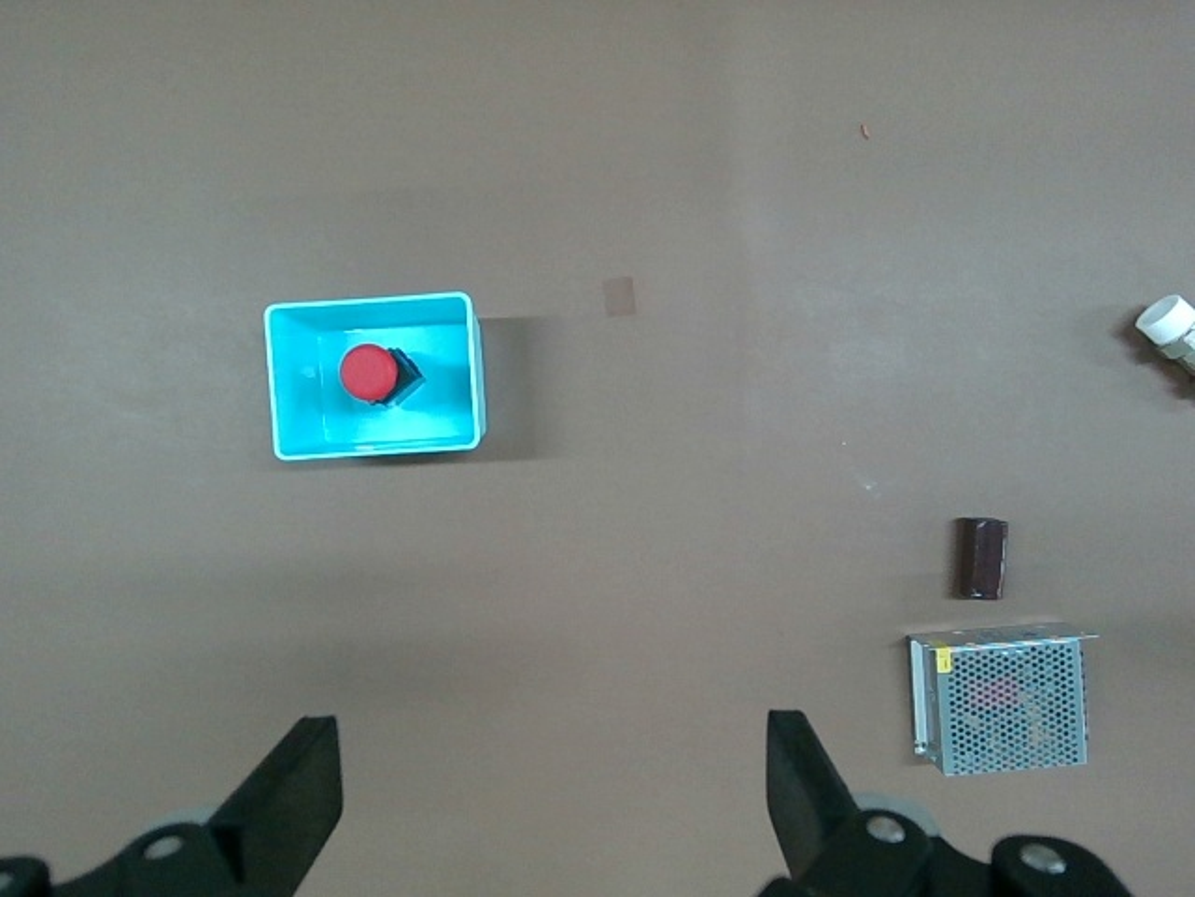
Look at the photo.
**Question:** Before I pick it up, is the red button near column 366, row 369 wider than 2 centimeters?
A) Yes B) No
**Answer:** A)

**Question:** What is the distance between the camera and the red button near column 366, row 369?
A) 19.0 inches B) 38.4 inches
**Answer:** A)

